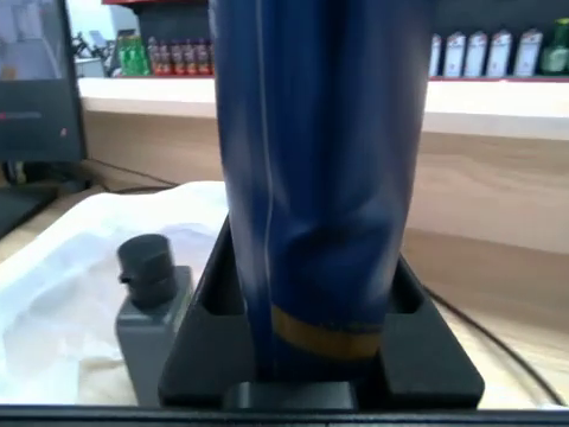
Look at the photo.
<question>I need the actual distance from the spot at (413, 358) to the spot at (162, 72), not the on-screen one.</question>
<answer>210.9 cm</answer>
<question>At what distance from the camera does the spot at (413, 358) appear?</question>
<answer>7.1 cm</answer>
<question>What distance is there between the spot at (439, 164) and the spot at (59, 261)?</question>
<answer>39.0 cm</answer>
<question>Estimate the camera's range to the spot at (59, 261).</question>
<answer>26.1 cm</answer>
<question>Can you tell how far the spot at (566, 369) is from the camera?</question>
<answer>30.5 cm</answer>
